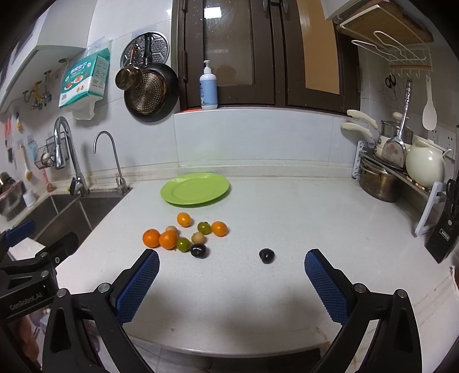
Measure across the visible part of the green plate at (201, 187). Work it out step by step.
Actual size ≈ 21.8 cm
Edge pixels: (160, 193), (229, 183)
Size in pixels = √((229 - 160)² + (193 - 183)²) = 70 px
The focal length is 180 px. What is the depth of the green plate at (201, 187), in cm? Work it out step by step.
Distance = focal length × actual size / size in pixels = 180 × 21.8 / 70 = 56.1 cm
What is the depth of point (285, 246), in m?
0.33
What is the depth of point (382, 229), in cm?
33.9
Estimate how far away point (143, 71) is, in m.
0.43
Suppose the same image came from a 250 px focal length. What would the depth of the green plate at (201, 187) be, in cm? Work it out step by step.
Distance = focal length × actual size / size in pixels = 250 × 21.8 / 70 = 77.9 cm
